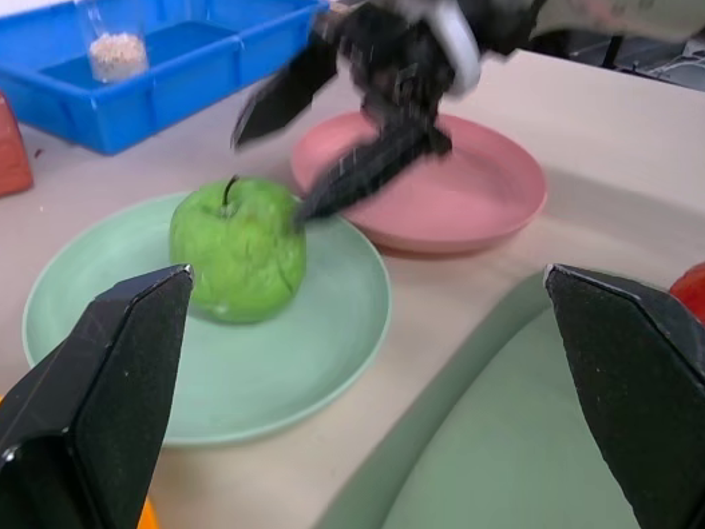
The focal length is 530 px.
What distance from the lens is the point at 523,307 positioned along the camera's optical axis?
0.316 m

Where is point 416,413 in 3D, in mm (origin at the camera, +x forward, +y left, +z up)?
(254, -30, -71)

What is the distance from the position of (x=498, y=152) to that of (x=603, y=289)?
378mm

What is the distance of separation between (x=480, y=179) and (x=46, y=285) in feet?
1.030

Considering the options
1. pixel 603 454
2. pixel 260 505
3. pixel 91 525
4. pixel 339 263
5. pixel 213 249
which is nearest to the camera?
pixel 91 525

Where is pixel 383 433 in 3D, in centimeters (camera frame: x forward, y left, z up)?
(24.5, -1.4, -7.8)

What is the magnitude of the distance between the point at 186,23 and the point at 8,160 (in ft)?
1.384

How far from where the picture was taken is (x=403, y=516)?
214 millimetres

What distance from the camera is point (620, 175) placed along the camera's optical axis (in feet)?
1.480

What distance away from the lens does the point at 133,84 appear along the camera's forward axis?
40.3 centimetres

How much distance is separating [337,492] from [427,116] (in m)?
0.182

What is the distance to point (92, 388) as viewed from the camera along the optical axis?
0.202ft

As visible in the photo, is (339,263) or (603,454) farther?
(339,263)

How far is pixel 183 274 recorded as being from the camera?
0.095 meters

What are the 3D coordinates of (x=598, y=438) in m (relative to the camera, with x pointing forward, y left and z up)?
(0.088, -0.040, -0.028)

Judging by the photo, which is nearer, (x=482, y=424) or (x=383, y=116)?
(x=482, y=424)

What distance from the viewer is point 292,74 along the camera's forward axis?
29.5cm

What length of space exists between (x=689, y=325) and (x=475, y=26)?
0.766ft

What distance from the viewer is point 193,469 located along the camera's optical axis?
22.5 centimetres

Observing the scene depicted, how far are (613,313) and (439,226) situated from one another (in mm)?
288

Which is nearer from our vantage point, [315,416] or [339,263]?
[315,416]

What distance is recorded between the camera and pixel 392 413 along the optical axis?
253 millimetres

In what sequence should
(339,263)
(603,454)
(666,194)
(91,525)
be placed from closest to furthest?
(91,525), (603,454), (339,263), (666,194)
